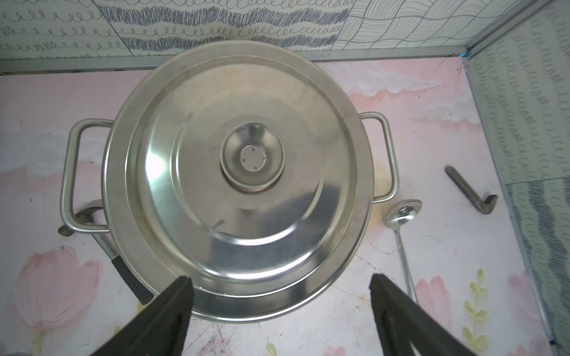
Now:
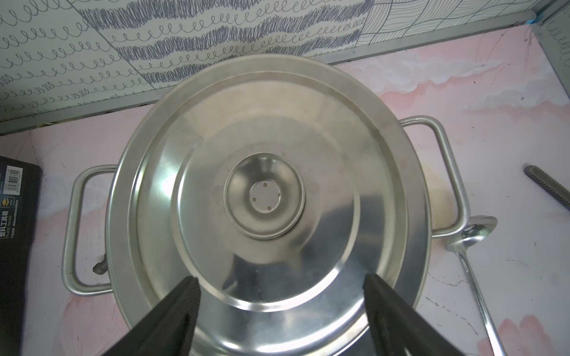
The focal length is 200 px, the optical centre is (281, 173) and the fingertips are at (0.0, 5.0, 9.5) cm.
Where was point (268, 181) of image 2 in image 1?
[256, 147]
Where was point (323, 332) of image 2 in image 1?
[277, 270]
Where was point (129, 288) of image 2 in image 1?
[126, 228]
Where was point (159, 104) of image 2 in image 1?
[157, 70]
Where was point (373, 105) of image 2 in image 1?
[341, 99]
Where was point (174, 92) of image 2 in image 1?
[173, 61]
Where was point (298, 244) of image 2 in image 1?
[274, 199]
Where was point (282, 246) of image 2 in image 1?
[261, 199]
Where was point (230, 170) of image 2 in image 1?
[227, 133]
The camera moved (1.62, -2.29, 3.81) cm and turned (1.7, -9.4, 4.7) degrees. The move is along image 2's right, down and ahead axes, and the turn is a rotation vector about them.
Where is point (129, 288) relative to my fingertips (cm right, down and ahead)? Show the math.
Match in image 1: (126, 228)
Lens distortion: small
Without the rotation = (126, 228) rotated by (-1.7, 9.4, -4.7) degrees = (176, 239)
Shift in y = 239 - 288 = -49 px
Pixels from centre = 239 - 173 = 66 px
Depth = (focal length × move down - pixels from centre × move ahead) / shift = (200 × (-2.29) - 66 × 3.81) / (-49) = (-458 - 251.46) / (-49) = -709.46 / (-49) = 14.5 cm
Right of the camera ≈ -11.0 cm
Down from the camera ≈ 7.9 cm
Offset = (right, down, depth) - fingertips = (-11.0, 7.9, 14.5) - (0.0, 5.0, 9.5) = (-11.0, 2.9, 5.0) cm
Between the fingers? no
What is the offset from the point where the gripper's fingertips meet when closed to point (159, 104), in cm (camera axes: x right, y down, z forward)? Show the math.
Match in image 1: (157, 70)
Lens distortion: small
Without the rotation = (157, 70) rotated by (-1.7, 9.4, -4.7) degrees = (193, 94)
Shift in x = 193 - 159 = 34 px
Pixels from centre = 193 - 281 = -88 px
Depth = (focal length × move right - pixels from centre × move ahead) / shift = (200 × 1.62 - (-88) × 3.81) / 34 = (324 - (-335.28)) / 34 = 659.28 / 34 = 19.4 cm
Right of the camera ≈ -11.8 cm
Down from the camera ≈ -6.3 cm
Offset = (right, down, depth) - fingertips = (-11.8, -6.3, 19.4) - (0.0, 5.0, 9.5) = (-11.8, -11.3, 9.9) cm
Between the fingers? no
